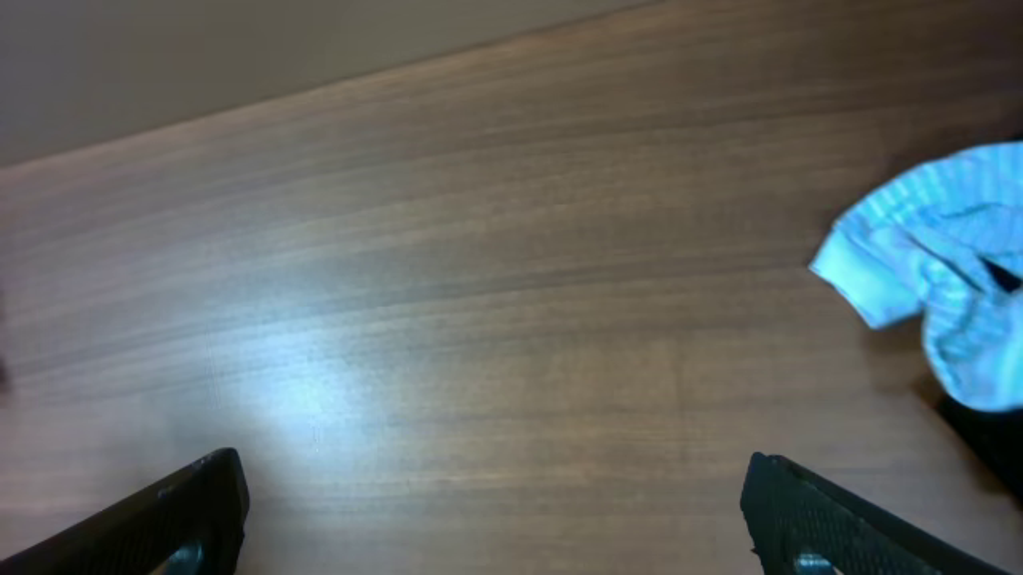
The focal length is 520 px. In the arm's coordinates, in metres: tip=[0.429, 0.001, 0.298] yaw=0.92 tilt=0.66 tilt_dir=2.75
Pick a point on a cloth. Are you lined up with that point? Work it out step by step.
Cloth: at (921, 249)
Spot straight below the gripper: (587, 417)
Offset right in the picture ≈ 0.215 m
Offset up in the picture ≈ 0.107 m
Picture right, in the arm's axes = (cos(yaw), sin(yaw)) = (cos(0.92), sin(0.92)) = (0.606, 0.796)
Picture up, in the arm's axes = (-sin(yaw), cos(yaw)) = (-0.796, 0.606)
Move = offset right × picture right + offset up × picture up = 0.215 × (0.606, 0.796) + 0.107 × (-0.796, 0.606) = (0.045, 0.236) m
Goal = tip + move = (0.429, 0.001) + (0.045, 0.236) = (0.474, 0.237) m
Length of the move = √(0.045² + 0.236²) = 0.240 m
Lined up (within 0.02 m)? 0.240 ≥ 0.02, so no
